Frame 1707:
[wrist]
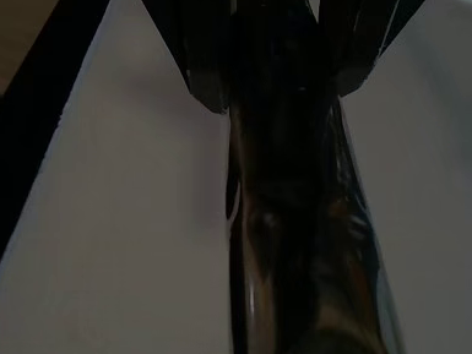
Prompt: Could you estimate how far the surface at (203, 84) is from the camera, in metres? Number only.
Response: 0.089

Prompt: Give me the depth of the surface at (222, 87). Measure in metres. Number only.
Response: 0.086

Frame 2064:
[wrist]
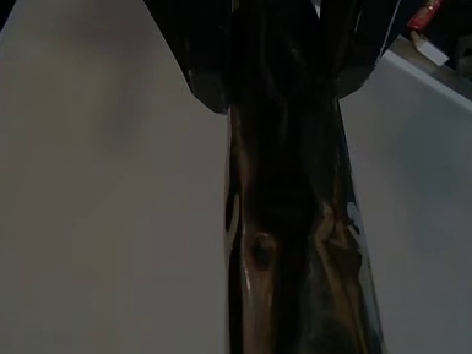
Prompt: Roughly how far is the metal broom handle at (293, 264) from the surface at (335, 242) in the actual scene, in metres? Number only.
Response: 0.007

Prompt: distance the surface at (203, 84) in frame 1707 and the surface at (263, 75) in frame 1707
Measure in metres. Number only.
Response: 0.014

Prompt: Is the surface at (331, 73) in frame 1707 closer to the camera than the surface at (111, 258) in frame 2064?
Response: yes

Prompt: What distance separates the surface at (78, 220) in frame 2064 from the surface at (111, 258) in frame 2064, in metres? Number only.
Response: 0.035

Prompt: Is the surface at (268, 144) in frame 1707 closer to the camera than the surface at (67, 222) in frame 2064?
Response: yes

